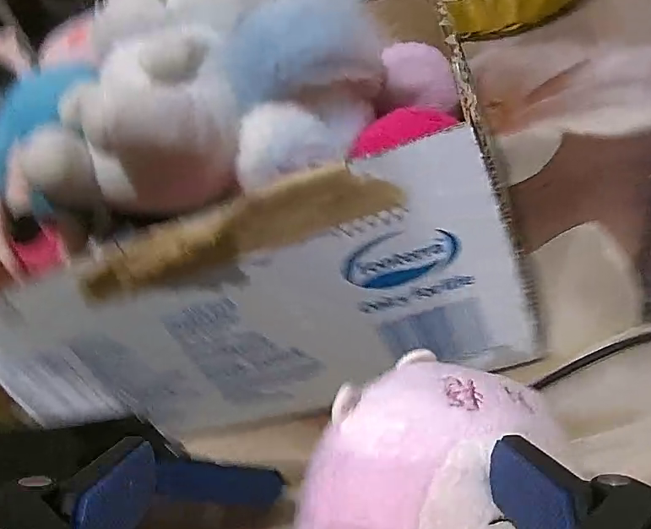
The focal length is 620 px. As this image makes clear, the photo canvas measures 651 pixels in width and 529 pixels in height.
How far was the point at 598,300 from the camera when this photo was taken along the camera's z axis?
0.979ft

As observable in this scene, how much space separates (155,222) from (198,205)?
32 millimetres

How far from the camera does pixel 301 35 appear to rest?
27.9 cm

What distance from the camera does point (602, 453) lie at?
0.236m

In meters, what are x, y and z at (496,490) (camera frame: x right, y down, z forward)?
(0.035, 0.046, 0.120)

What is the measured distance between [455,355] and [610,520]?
210mm

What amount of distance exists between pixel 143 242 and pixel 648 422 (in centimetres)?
22.6

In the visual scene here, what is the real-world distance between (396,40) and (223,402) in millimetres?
236

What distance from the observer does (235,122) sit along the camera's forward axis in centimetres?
29.8

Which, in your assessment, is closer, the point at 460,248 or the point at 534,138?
the point at 460,248

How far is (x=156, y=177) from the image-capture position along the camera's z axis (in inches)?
11.58

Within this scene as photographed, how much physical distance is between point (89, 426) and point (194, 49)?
0.183 m

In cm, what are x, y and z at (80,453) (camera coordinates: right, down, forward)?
(-9.4, 7.2, 22.0)

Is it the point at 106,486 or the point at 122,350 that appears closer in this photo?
the point at 106,486

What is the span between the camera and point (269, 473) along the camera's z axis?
0.789ft

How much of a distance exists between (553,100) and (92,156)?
341 millimetres

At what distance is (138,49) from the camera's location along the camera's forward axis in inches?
11.41

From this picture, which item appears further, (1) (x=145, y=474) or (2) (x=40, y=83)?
(2) (x=40, y=83)

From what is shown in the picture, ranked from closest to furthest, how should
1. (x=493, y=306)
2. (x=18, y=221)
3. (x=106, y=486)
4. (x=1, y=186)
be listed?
(x=106, y=486) → (x=493, y=306) → (x=18, y=221) → (x=1, y=186)

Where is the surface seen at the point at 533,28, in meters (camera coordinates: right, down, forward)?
(0.205, -0.235, 0.567)

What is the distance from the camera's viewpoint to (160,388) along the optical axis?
0.313 meters

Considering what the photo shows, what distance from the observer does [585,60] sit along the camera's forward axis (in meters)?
0.482

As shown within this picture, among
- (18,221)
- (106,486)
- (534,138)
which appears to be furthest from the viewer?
(534,138)
